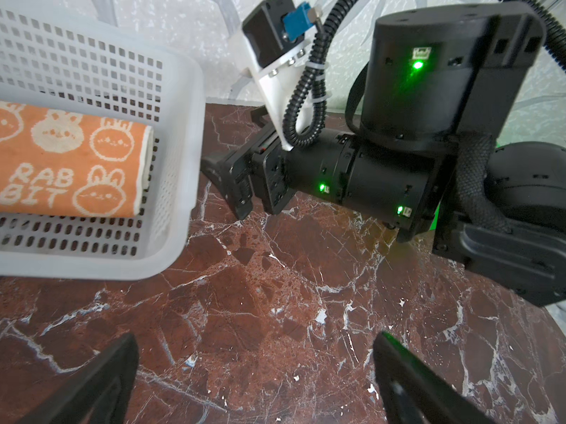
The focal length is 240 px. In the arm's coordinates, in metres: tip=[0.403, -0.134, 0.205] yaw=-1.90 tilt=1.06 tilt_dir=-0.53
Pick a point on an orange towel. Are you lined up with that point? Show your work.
Orange towel: pixel (5, 156)
Going straight down, the gripper lands at: (190, 363)
Gap right in the picture ≈ -0.206 m
Gap up in the picture ≈ 0.160 m
Picture right, in the arm's axes = (cos(yaw), sin(yaw)) = (cos(-1.90), sin(-1.90)) = (-0.323, -0.946)
Picture up, in the arm's axes = (-sin(yaw), cos(yaw)) = (0.946, -0.323)
Move = gap right × picture right + gap up × picture up = -0.206 × (-0.323, -0.946) + 0.160 × (0.946, -0.323) = (0.218, 0.143) m
Goal = tip + move = (0.403, -0.134) + (0.218, 0.143) = (0.621, 0.009) m
Length of the move = √(0.218² + 0.143²) = 0.261 m
Lined up (within 0.02 m)? 0.261 ≥ 0.02, so no
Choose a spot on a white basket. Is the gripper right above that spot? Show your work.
White basket: pixel (22, 52)
Going straight down, the gripper lands at: (190, 363)
Gap right in the picture ≈ -0.228 m
Gap up in the picture ≈ 0.271 m
Picture right, in the arm's axes = (cos(yaw), sin(yaw)) = (cos(-1.90), sin(-1.90)) = (-0.323, -0.946)
Picture up, in the arm's axes = (-sin(yaw), cos(yaw)) = (0.946, -0.323)
Move = gap right × picture right + gap up × picture up = -0.228 × (-0.323, -0.946) + 0.271 × (0.946, -0.323) = (0.330, 0.128) m
Goal = tip + move = (0.403, -0.134) + (0.330, 0.128) = (0.733, -0.006) m
Length of the move = √(0.330² + 0.128²) = 0.354 m
Lined up (within 0.02 m)? 0.354 ≥ 0.02, so no
